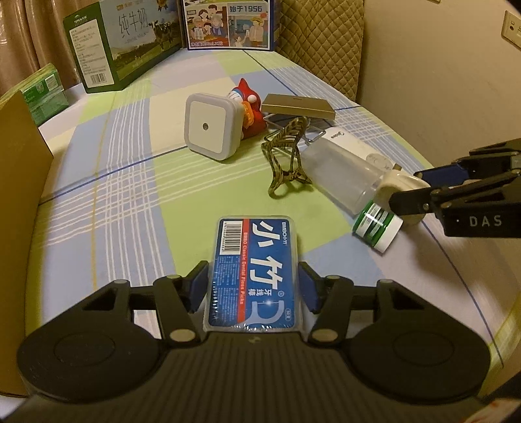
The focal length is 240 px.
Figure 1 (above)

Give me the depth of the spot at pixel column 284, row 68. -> 42.1 centimeters
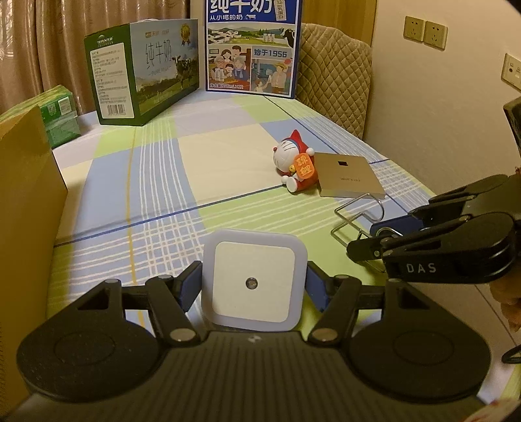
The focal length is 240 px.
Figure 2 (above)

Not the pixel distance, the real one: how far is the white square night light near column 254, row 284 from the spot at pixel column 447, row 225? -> 12.7 centimeters
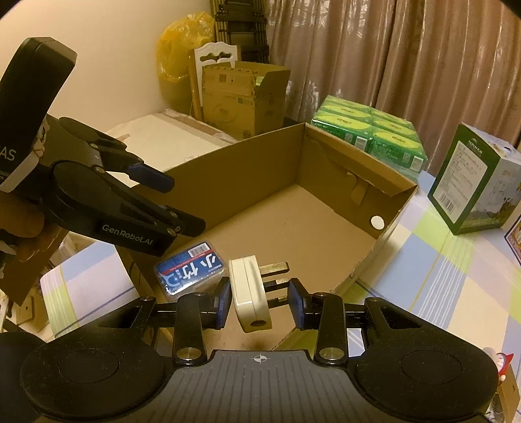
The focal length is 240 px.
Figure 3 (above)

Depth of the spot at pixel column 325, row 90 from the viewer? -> 148.4 centimeters
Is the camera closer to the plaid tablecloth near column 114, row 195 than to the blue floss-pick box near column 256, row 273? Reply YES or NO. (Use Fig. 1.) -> NO
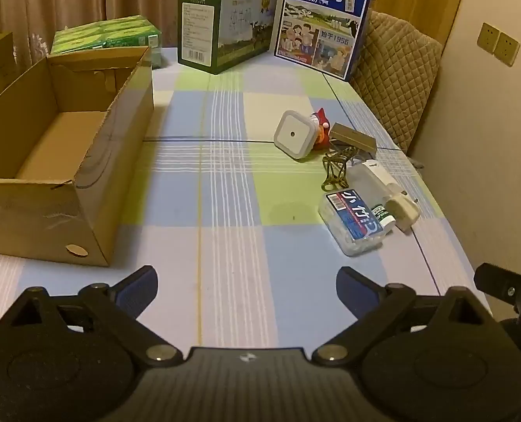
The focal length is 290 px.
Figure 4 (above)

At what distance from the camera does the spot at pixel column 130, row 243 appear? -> 31.6 centimeters
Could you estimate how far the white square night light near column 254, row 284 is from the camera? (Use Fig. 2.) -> 13.9 centimeters
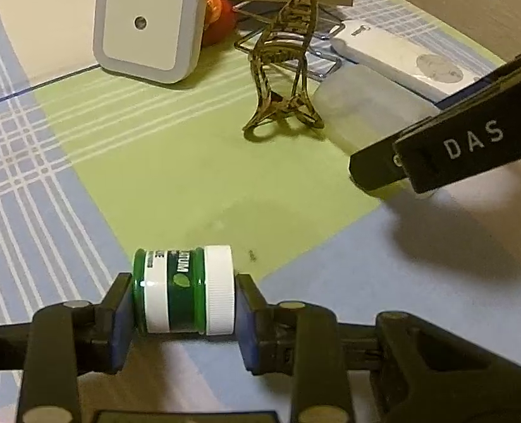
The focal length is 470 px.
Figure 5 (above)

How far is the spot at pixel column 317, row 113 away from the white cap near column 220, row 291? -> 13.8 centimeters
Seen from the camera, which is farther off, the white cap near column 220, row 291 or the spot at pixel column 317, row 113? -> The spot at pixel column 317, row 113
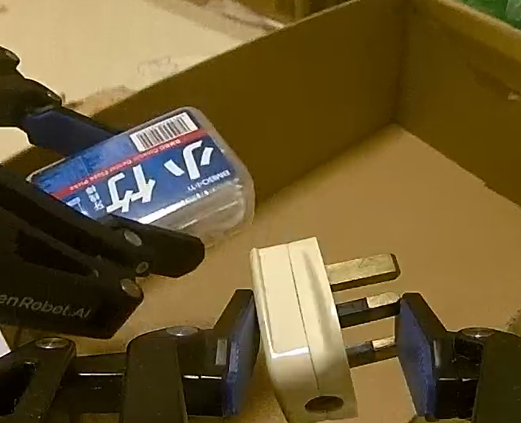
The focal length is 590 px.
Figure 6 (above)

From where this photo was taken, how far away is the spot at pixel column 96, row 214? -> 21.9 centimeters
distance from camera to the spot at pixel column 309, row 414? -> 12.6 centimeters
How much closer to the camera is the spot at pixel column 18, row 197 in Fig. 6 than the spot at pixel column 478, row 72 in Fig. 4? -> 52.5 centimeters
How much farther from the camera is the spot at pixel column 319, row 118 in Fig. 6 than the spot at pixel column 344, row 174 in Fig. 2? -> 12.1 centimeters
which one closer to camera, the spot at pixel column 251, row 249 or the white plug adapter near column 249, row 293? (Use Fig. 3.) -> The white plug adapter near column 249, row 293
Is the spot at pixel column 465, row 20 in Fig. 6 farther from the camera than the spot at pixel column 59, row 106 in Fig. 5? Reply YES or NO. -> YES
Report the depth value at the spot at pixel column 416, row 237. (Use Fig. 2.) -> 13.0 centimeters
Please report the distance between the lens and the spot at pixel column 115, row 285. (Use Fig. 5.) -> 13.3 centimeters
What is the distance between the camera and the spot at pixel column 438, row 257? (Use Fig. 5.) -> 20.2 centimeters
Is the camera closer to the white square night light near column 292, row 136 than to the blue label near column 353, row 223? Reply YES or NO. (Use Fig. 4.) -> NO
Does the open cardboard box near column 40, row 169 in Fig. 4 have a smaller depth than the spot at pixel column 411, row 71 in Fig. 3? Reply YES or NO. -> YES
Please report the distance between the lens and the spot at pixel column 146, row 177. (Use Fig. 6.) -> 23.1 centimeters
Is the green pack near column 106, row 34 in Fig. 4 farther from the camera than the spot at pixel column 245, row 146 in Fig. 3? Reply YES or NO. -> YES
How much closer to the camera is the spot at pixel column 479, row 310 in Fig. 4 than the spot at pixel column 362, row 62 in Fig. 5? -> 21.7 centimeters
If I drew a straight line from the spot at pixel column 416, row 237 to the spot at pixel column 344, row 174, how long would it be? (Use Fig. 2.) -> 17.8 centimeters
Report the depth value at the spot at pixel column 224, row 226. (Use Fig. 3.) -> 38.3 centimeters
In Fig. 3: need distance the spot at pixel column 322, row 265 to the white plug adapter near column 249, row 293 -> 23.8 centimeters
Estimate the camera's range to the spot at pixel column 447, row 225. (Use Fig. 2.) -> 11.6 centimeters
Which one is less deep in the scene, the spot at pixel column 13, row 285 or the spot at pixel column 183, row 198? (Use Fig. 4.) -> The spot at pixel column 13, row 285
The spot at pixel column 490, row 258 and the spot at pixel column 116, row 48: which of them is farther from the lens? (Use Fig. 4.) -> The spot at pixel column 490, row 258
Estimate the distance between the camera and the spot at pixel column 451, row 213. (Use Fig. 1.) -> 10.1 centimeters
